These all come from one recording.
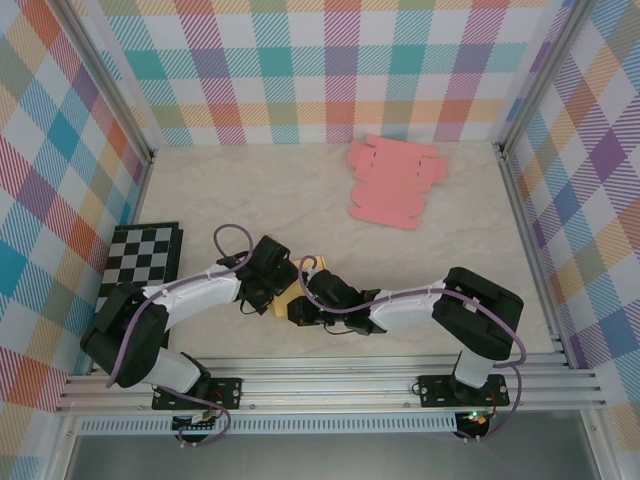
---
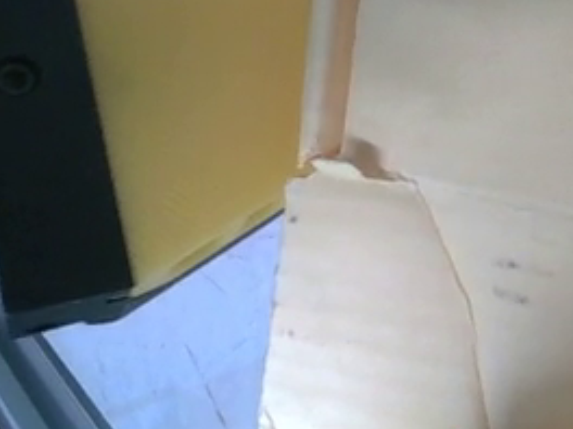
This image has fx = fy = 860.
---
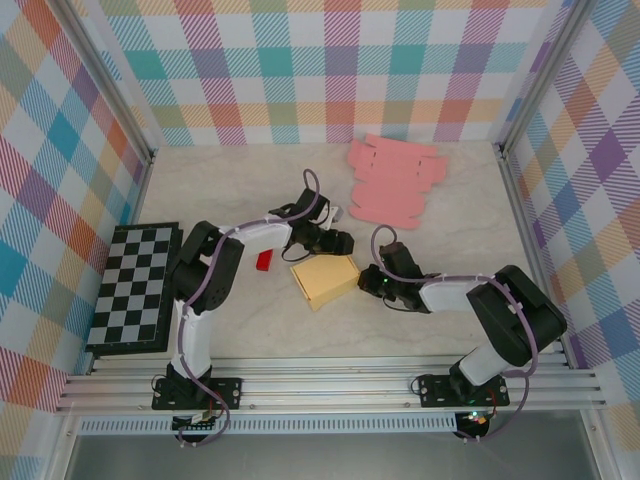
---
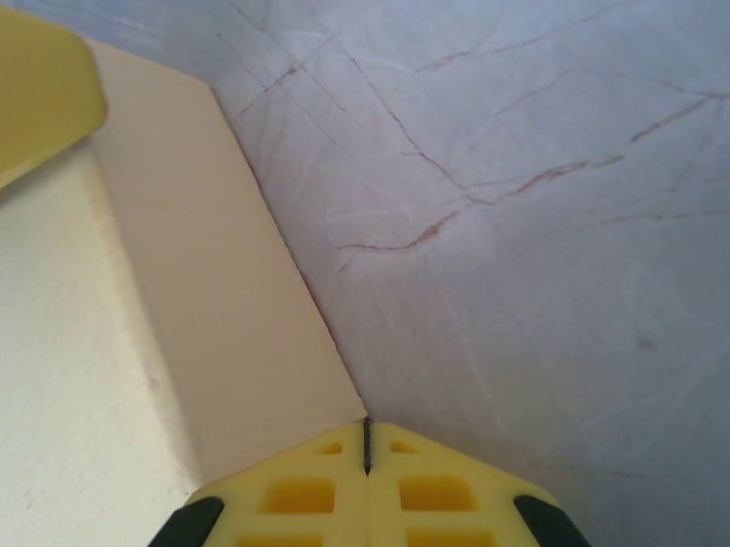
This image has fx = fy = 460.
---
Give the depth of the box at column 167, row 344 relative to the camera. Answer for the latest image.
approx. 7.7 cm
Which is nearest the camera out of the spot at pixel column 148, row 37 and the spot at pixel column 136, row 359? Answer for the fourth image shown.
the spot at pixel column 136, row 359
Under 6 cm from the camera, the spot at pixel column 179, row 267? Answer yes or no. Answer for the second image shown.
no
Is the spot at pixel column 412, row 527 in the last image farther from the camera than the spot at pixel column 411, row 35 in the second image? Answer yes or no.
no
